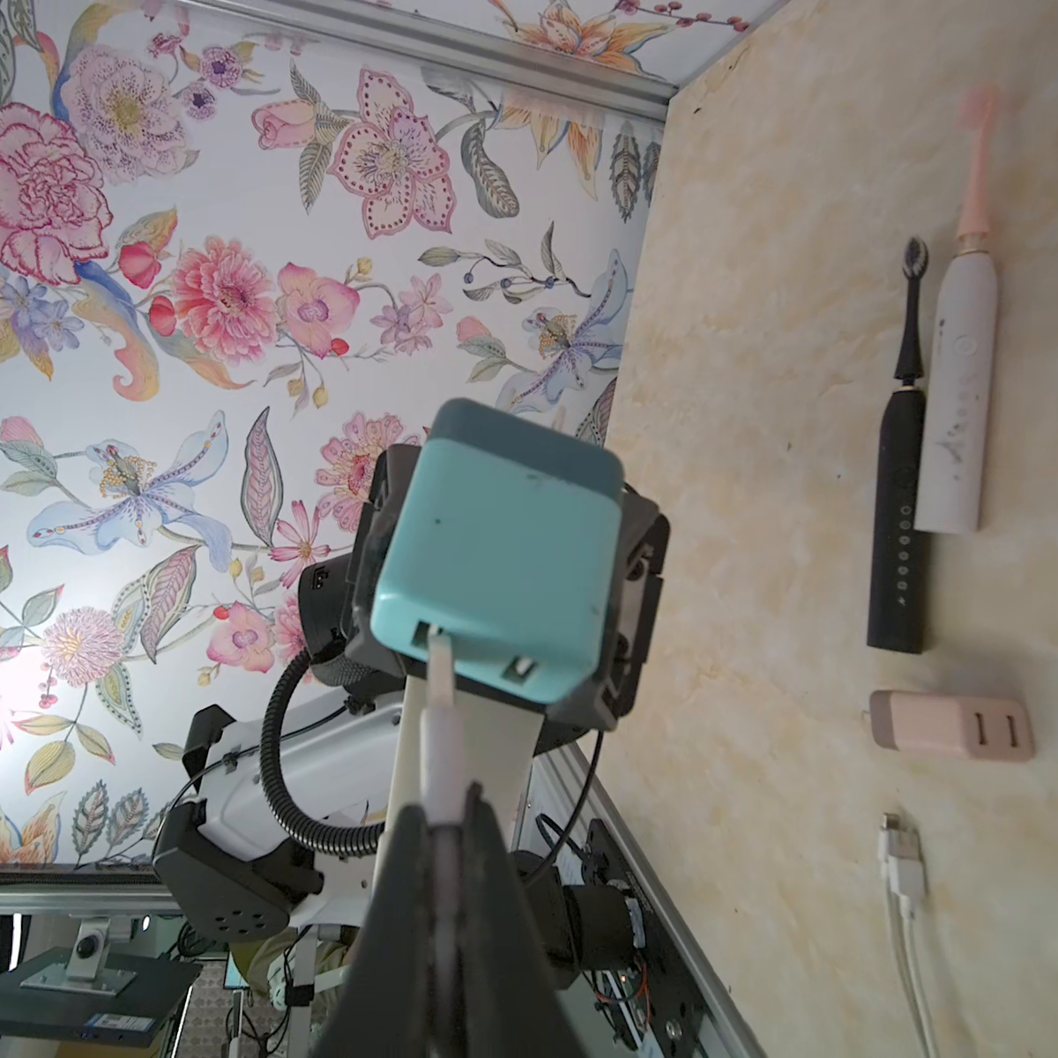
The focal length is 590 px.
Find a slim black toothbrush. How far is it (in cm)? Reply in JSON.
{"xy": [899, 513], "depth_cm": 32.0}
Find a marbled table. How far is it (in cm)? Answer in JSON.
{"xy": [806, 274], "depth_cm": 42.6}
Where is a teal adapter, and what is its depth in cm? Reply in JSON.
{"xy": [495, 551], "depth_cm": 9.9}
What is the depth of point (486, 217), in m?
0.72
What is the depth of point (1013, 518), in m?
0.28
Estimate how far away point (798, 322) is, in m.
0.43
